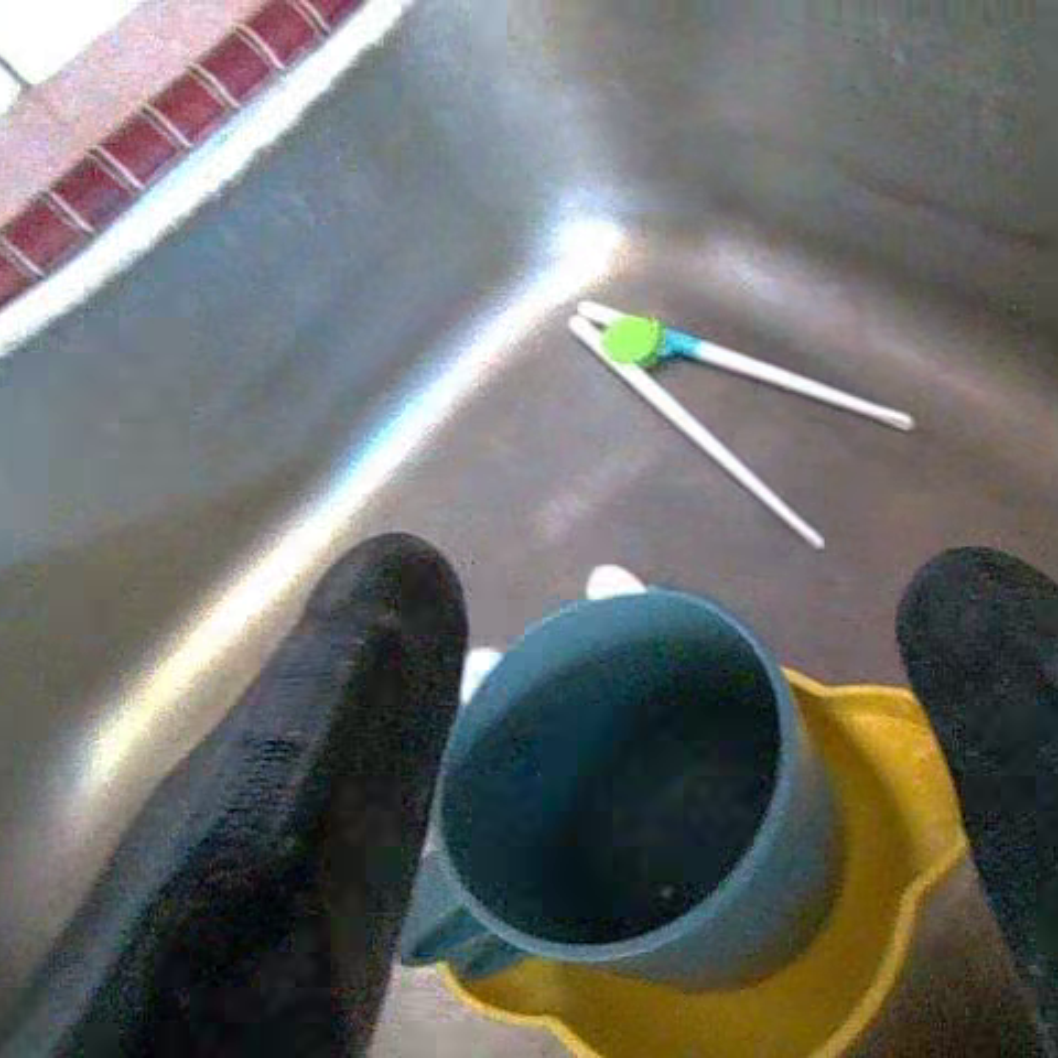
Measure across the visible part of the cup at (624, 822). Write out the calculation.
Real size ≈ 7.9 cm
Edge pixels: (616, 970), (637, 596)
Size in pixels = √((637 - 616)² + (970 - 596)²) = 375 px
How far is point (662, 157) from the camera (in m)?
0.328
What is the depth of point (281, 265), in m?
0.289
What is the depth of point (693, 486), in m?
0.326
